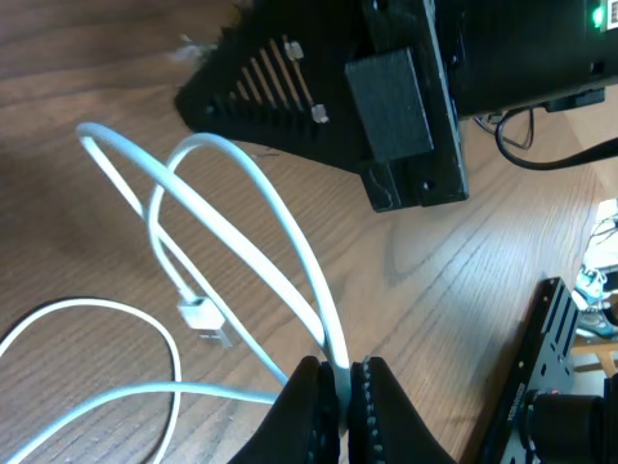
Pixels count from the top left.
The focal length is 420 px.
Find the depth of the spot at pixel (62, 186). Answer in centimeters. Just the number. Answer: 23.3
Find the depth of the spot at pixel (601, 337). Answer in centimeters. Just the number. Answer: 159.4
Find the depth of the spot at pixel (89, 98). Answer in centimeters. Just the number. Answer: 25.3
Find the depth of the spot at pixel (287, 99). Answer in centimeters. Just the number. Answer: 13.4
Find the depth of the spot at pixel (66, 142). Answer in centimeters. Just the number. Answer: 23.9
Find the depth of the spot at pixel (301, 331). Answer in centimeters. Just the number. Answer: 29.2
